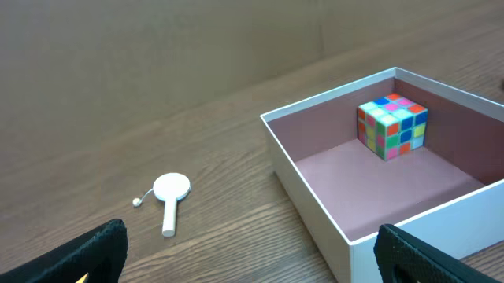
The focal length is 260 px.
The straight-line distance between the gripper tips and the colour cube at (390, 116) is 272 mm.
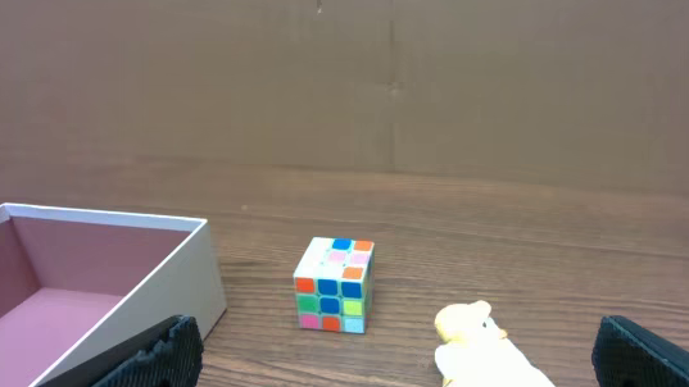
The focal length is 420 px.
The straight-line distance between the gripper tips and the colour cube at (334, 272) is 250 mm.
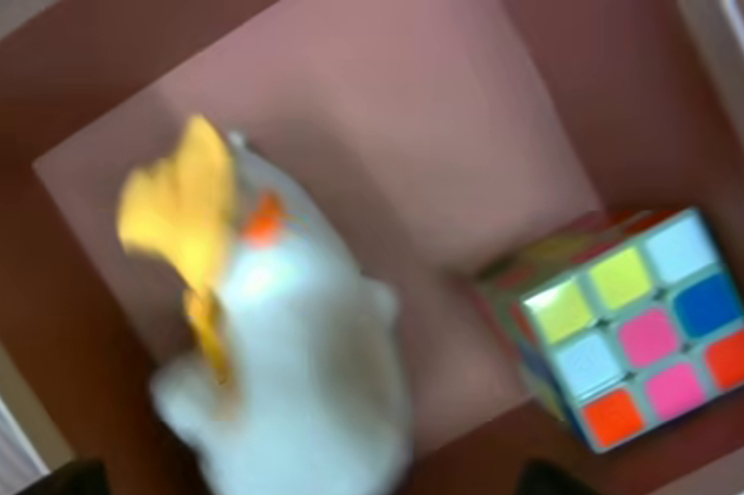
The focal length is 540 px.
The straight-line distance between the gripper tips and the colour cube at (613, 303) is 122 mm.
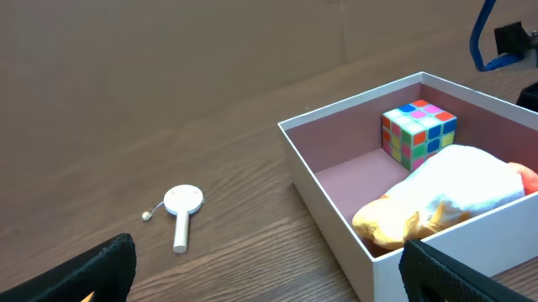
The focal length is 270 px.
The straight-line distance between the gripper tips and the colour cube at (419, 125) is 273 mm.
